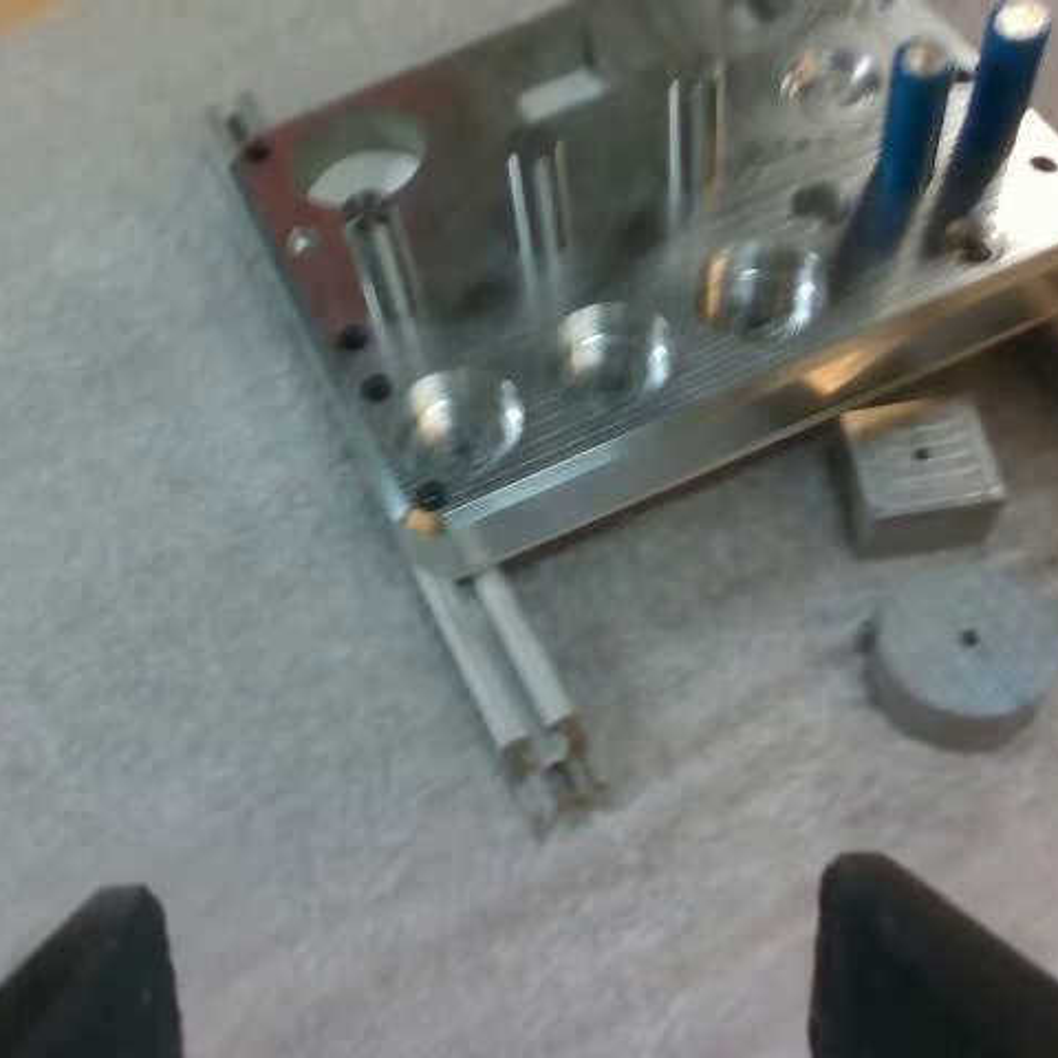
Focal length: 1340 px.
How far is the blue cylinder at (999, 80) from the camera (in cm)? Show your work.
Real size ≈ 1.8 cm
Opposite edges: (977, 74), (1032, 90)
Size in pixels = √((1032 − 977)² + (90 − 74)²) = 57 px
Distance = focal length × real size / size in pixels = 1340 × 1.8 / 57 = 42.3 cm
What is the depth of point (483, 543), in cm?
41.5
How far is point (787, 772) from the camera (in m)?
0.404
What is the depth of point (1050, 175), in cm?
42.4
